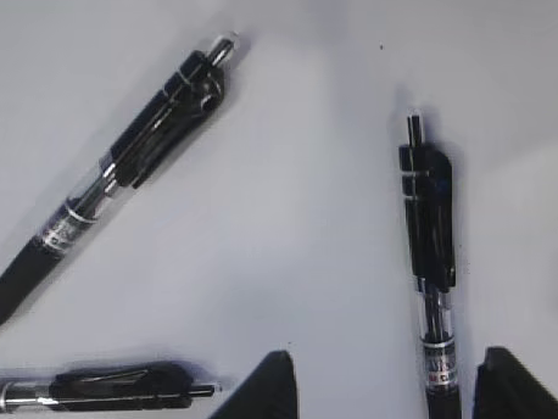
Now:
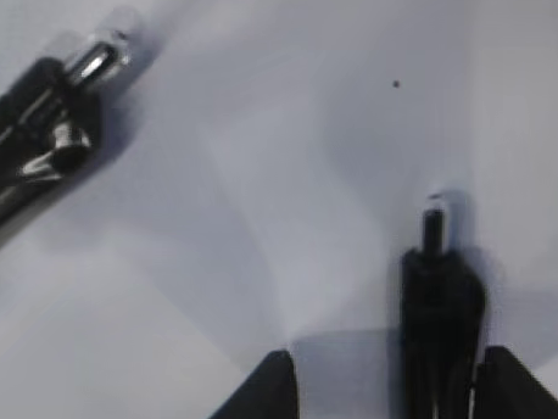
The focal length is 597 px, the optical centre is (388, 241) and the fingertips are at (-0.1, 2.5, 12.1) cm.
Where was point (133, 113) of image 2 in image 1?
[240, 80]
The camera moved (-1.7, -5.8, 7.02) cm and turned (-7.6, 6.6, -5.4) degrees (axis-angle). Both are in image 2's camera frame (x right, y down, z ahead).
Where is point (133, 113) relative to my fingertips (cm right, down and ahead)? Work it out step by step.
Same point in image 1: (240, 80)
Lens distortion: small
Without the rotation = (240, 80) rotated by (7.6, -6.6, 5.4) degrees = (177, -34)
Disparity in y = -34 - 113 = -147 px
Pixels from centre = -34 - 241 = -275 px
Depth = (focal length * move down - pixels from centre * move ahead) / disparity = (597 * (-5.8) - (-275) * 7.02) / (-147) = (-3462.6 - (-1930.5)) / (-147) = -1532.1 / (-147) = 10.4 cm
Right of the camera = (x - centre x) * depth / focal length = (133 - 388) * 10.4 / 597 = -4.4 cm
Down from the camera = (y - centre y) * depth / focal length = (113 - 241) * 10.4 / 597 = -2.2 cm
From the fingertips = (right, down, depth) - fingertips = (-4.4, -2.2, 10.4) - (-0.1, 2.5, 12.1) = (-4.3, -4.7, -1.7) cm
If I closed now, would that point be between the fingertips? no
